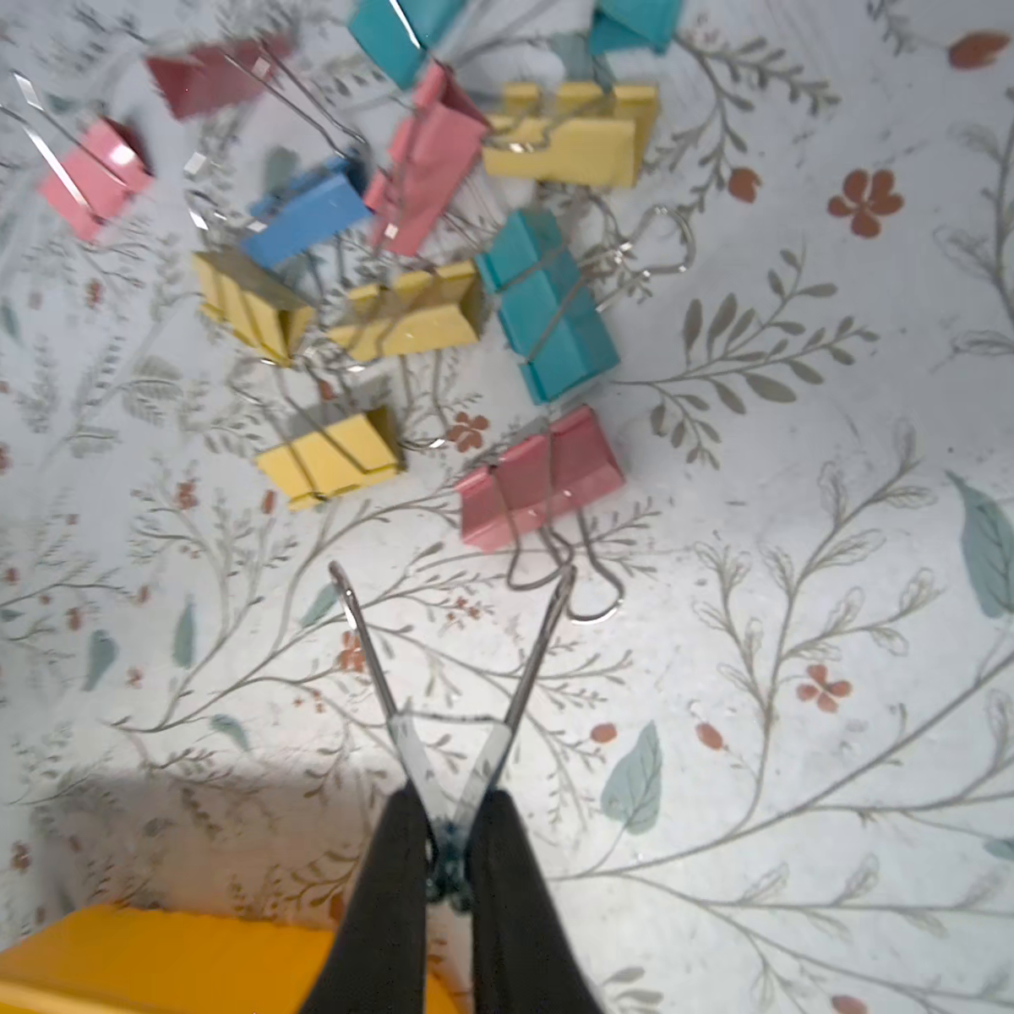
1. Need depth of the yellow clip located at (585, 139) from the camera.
17.0 centimetres.
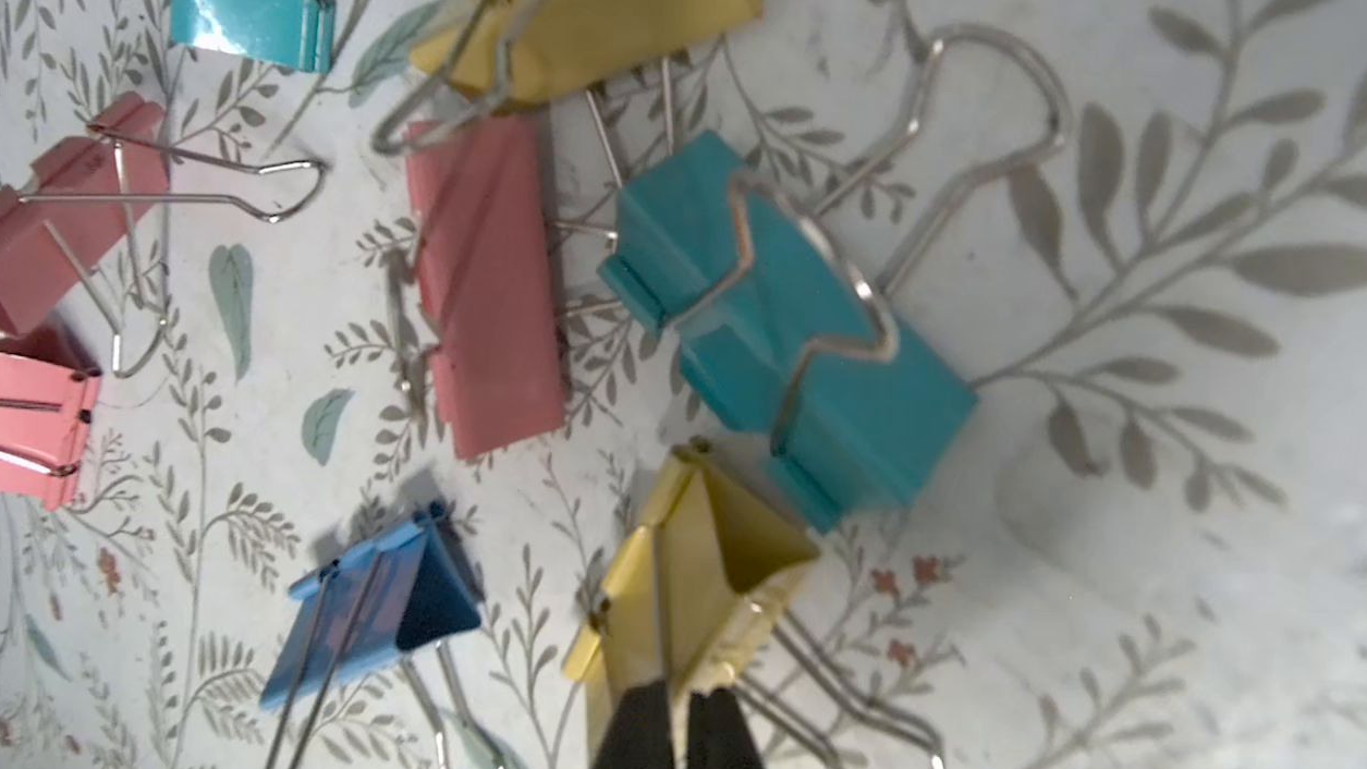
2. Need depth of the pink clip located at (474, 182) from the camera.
11.7 centimetres.
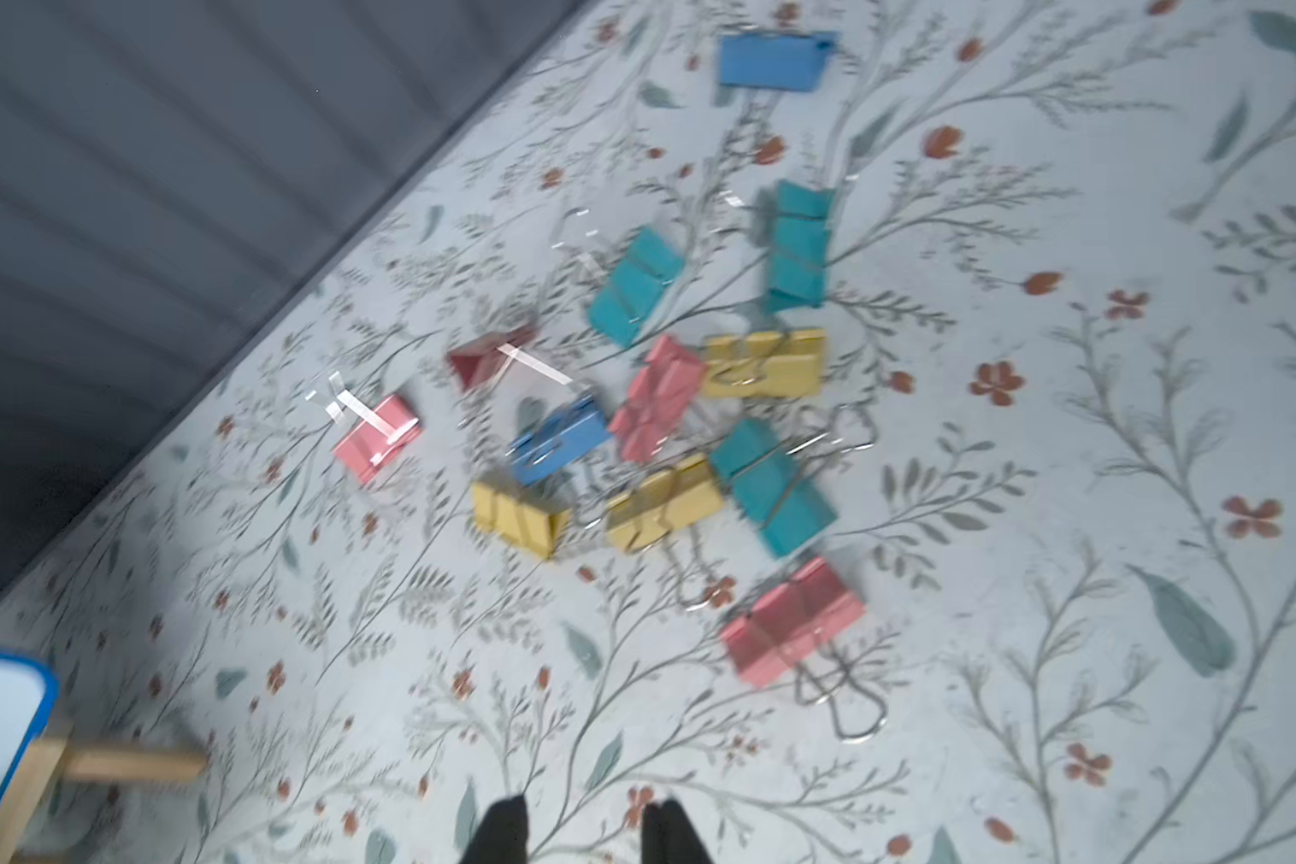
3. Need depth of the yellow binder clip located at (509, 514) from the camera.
28.8 centimetres.
